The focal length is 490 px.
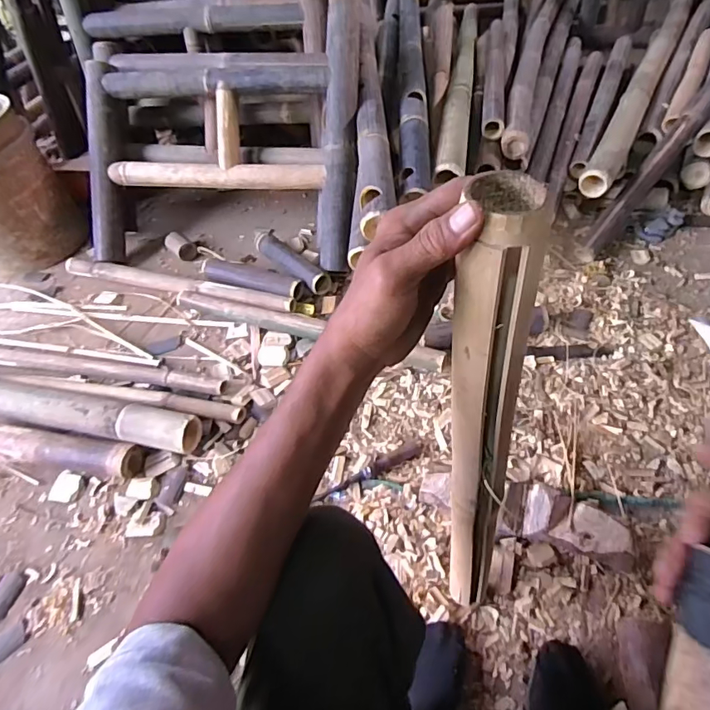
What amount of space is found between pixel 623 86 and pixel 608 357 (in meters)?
0.912

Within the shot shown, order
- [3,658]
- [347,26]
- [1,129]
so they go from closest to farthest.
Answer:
[3,658]
[347,26]
[1,129]

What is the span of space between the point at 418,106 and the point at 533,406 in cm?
72.2

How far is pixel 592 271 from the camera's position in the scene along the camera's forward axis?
3.583 feet

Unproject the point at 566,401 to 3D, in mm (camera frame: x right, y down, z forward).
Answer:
(404, 86, 907)

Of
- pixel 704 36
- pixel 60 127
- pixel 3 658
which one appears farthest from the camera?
pixel 60 127

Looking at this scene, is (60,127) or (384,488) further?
(60,127)

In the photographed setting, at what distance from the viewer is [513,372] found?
355mm

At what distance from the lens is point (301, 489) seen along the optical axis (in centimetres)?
34.8

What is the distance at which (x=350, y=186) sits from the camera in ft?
3.604

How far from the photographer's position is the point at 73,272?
128.5 cm

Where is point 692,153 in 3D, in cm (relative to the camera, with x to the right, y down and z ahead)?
(85.3, -50.8, 114.8)

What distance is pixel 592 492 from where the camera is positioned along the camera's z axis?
2.621 ft

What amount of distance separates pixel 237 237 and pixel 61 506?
0.748m

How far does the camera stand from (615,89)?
1313 millimetres

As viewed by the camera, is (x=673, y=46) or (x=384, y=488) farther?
(x=673, y=46)

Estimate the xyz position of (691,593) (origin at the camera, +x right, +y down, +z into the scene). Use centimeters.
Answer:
(18.8, 13.2, 26.9)

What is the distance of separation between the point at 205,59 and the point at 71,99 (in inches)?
33.48

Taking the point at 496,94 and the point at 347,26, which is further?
the point at 496,94

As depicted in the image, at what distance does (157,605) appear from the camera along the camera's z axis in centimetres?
33.6

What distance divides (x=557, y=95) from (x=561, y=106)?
0.193ft

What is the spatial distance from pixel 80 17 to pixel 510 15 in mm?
1426

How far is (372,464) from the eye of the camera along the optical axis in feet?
2.867
